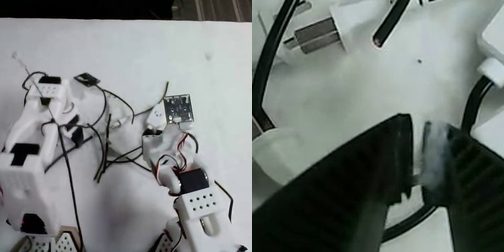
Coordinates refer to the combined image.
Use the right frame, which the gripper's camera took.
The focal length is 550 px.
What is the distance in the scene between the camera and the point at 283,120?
0.226 meters

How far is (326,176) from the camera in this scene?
114 millimetres

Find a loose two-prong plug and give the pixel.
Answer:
(323, 33)

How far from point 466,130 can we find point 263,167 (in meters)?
0.079

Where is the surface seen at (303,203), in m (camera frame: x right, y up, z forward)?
(-0.013, -0.014, 0.107)

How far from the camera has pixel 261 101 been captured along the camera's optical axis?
0.737 feet

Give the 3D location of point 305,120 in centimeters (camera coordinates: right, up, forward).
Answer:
(-2.8, 0.2, 22.4)

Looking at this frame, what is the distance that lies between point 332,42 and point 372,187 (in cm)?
11.7

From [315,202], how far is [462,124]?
0.109m

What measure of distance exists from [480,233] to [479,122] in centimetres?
11.4

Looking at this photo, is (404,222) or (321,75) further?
(321,75)

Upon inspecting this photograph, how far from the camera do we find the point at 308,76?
228 mm

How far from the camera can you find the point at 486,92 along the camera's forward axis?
0.204 m

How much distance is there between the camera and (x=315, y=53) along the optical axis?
0.229 meters

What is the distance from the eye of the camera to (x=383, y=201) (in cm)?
11.7

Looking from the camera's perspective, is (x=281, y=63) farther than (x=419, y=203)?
Yes

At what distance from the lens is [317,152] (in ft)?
0.720
